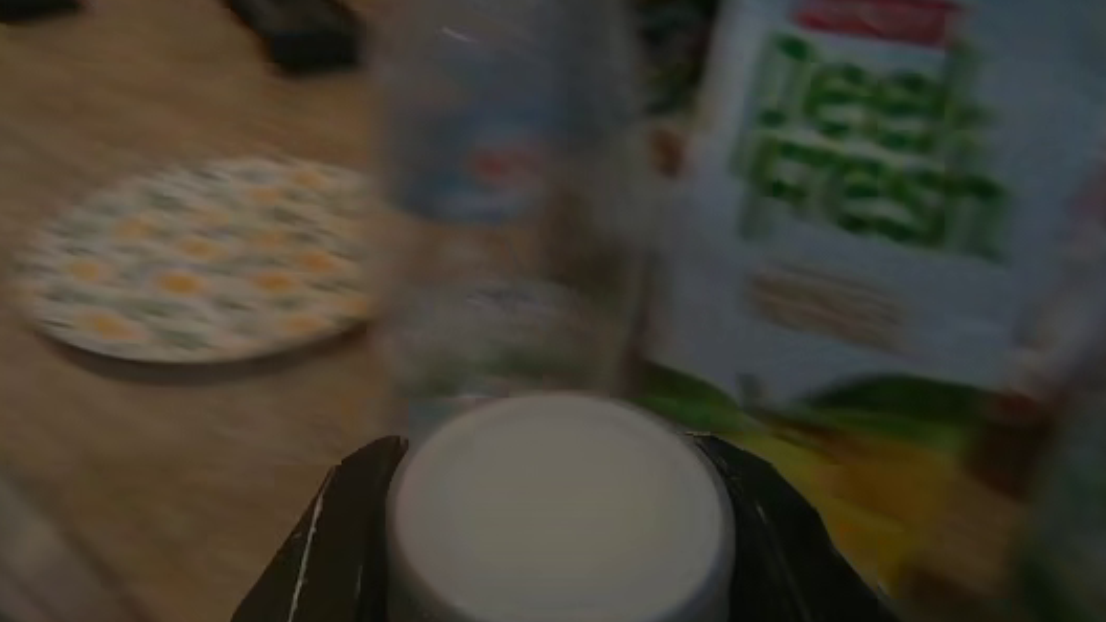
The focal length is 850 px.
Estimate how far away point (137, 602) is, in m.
0.270
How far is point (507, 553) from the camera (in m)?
0.077
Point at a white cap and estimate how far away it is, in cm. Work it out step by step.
Location: (562, 528)
Edges: (392, 563), (732, 563)
Size in pixels = 732 - 392 = 340 px
Physical size ≈ 3.1 cm
Depth = focal length · physical size / size in pixels = 850 · 3.1 / 340 = 7.8 cm
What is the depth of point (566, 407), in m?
0.093
